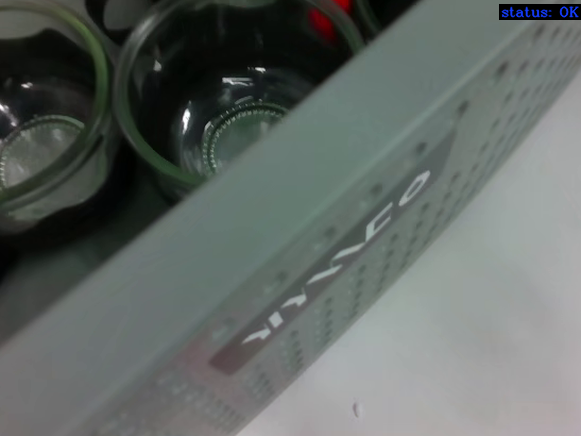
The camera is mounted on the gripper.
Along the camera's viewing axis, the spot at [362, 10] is 8.1 inches out.
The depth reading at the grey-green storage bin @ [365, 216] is 4.3 inches.
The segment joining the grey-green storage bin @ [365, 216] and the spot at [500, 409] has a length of 4.8 inches.
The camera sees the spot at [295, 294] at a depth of 4.4 inches.
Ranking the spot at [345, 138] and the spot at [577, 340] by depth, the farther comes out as the spot at [577, 340].
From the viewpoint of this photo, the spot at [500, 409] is 8.0 inches away.
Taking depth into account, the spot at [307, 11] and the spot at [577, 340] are 5.3 inches apart.
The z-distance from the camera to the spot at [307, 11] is 8.1 inches.
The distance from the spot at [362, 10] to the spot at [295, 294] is 4.9 inches.
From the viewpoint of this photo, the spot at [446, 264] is 8.6 inches away.
